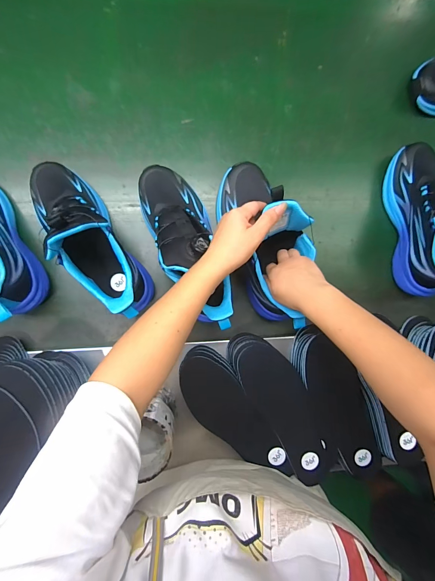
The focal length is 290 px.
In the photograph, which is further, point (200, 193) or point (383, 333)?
point (200, 193)

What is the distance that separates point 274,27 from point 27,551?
29.43 inches

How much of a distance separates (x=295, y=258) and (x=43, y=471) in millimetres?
362

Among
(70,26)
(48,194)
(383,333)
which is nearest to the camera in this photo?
(383,333)

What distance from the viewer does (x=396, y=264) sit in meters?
0.526

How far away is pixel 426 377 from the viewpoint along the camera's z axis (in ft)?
0.845

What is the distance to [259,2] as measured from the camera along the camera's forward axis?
1.740 ft

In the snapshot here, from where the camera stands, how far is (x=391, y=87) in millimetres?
541

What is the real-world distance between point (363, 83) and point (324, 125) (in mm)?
108

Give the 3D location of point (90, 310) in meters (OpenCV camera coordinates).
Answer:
(-0.211, 0.033, 0.482)

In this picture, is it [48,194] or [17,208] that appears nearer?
[48,194]

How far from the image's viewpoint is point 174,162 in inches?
19.57

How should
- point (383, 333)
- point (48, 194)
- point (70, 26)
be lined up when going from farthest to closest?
point (70, 26) → point (48, 194) → point (383, 333)

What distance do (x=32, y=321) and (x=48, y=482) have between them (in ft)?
1.091

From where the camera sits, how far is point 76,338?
0.486 meters

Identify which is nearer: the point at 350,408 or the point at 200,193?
the point at 350,408

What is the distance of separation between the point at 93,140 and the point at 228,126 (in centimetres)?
23.1

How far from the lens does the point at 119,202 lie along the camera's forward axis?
0.488 metres

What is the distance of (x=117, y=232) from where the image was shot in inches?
19.57

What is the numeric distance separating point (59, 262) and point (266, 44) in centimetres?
51.1

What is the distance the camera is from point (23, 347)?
0.455m

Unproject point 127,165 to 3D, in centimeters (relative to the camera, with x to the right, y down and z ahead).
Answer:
(-15.3, -21.1, 49.0)

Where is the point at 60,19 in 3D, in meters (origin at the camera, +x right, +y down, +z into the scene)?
(-0.262, -0.452, 0.484)
